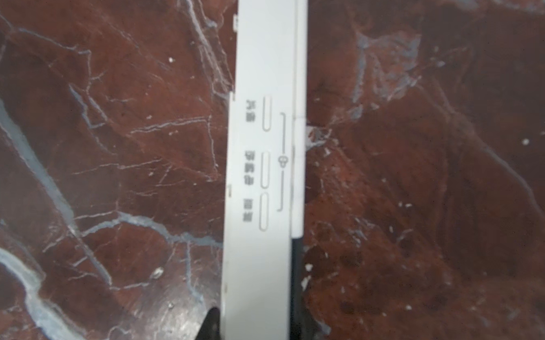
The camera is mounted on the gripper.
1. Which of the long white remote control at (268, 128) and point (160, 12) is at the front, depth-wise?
the long white remote control at (268, 128)
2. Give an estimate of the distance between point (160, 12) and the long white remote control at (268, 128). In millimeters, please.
81 mm
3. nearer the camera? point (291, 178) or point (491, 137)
point (291, 178)
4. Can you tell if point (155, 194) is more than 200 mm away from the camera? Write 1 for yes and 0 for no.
0
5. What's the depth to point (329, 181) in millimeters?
109 mm
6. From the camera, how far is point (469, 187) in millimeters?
105 mm
